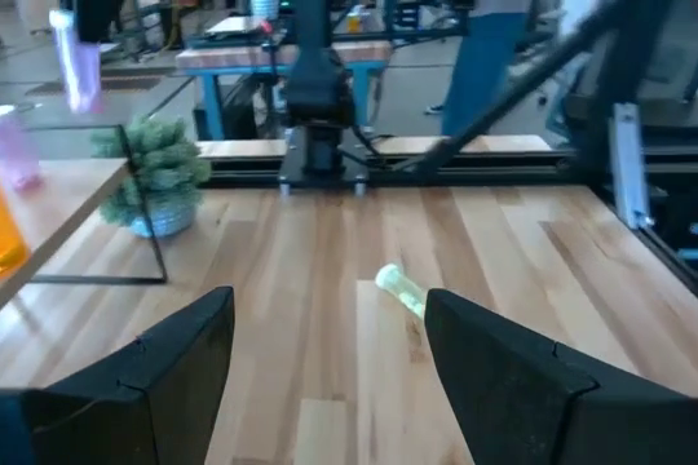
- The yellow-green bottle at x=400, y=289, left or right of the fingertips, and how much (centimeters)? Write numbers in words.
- right by nine centimetres
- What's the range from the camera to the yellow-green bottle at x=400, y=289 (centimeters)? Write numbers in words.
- forty-one centimetres
